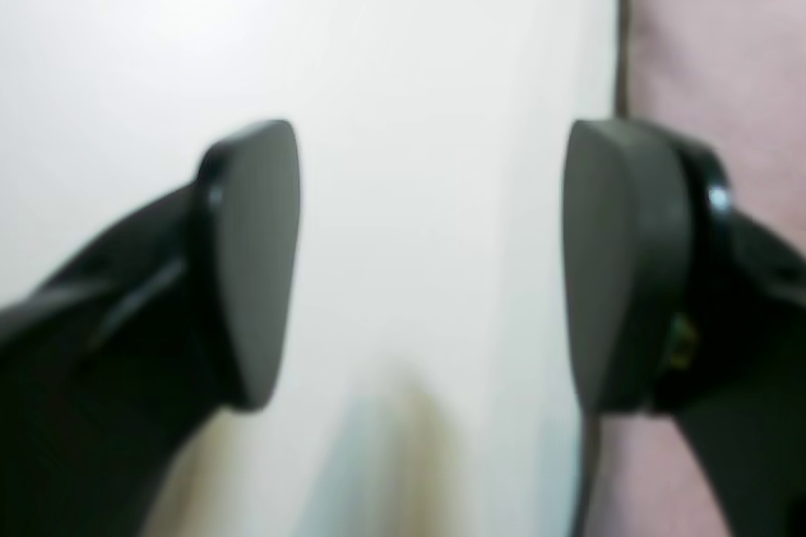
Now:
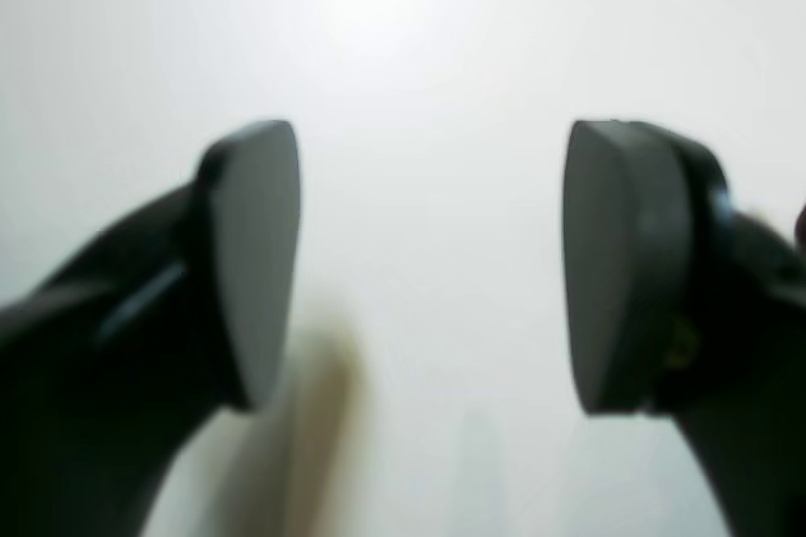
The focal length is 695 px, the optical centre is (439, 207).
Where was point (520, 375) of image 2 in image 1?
hidden
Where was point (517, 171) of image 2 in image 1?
[14, 51]
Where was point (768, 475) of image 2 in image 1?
on the gripper
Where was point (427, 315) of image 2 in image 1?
out of view
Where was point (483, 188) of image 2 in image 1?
out of view
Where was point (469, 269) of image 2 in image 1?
out of view
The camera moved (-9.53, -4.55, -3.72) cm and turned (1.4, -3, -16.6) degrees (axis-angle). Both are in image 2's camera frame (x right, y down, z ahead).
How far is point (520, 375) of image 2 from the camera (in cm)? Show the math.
Match in image 1: hidden, so can't triangulate
Depth ≈ 19.3 cm
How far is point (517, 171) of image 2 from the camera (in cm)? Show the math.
Match in image 1: (14, 51)
Lens distortion: small
With the camera's turn undone = (14, 51) rotated by (-1.4, 3, 16.6) degrees = (122, -33)
Disparity in x = 122 − 517 = -395 px
Pixels from centre = 122 − 439 = -317 px
Depth = (focal length × move right − pixels from centre × move ahead) / disparity = (695 × (-9.53) − (-317) × (-3.72)) / (-395) = (-6623.35 − 1179.24) / (-395) = -7802.59 / (-395) = 19.8 cm
